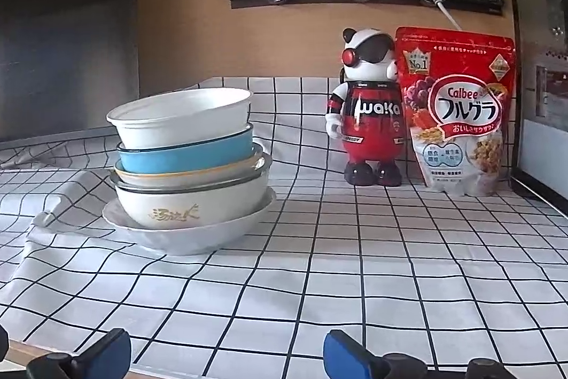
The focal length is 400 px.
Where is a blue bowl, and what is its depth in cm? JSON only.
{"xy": [224, 150], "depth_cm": 35.6}
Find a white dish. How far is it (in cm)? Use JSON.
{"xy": [197, 239], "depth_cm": 36.7}
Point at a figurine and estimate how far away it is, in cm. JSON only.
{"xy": [364, 116], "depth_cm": 53.8}
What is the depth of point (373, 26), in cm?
58.9
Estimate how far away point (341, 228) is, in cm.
43.1
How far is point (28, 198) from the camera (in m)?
0.536
